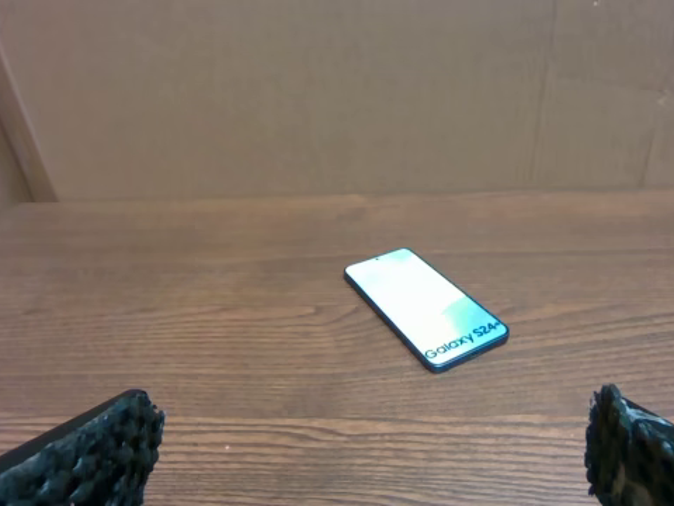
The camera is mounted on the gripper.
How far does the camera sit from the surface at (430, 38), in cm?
52.7
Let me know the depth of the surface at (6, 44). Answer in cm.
59.7
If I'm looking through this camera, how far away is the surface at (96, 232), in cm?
59.4
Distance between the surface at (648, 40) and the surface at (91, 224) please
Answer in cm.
71.8
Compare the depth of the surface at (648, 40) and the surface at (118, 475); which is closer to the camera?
surface at (118, 475)
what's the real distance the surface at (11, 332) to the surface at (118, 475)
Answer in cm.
41.9
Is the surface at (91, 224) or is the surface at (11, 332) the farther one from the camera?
surface at (91, 224)
